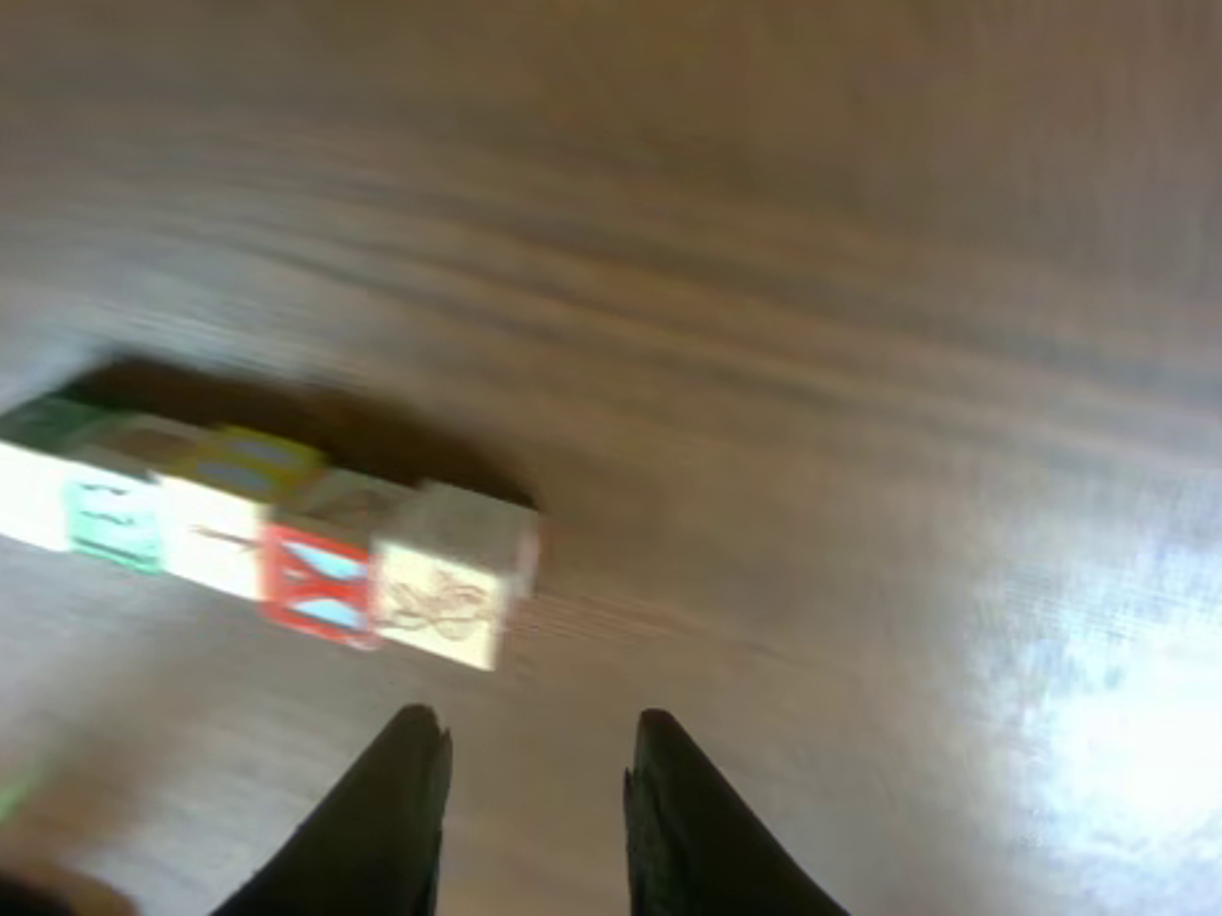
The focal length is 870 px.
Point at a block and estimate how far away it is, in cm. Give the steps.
Pixel: (459, 544)
Edges: (426, 651), (477, 494)
Size in the image = √((477 − 426)² + (651 − 494)²) = 165 px
True size ≈ 4.0 cm
Depth = focal length × true size ÷ size in the image = 870 × 4.0 ÷ 165 = 21.1 cm
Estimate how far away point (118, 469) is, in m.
0.215
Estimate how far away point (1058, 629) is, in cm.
18.9
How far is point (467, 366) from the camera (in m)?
0.206
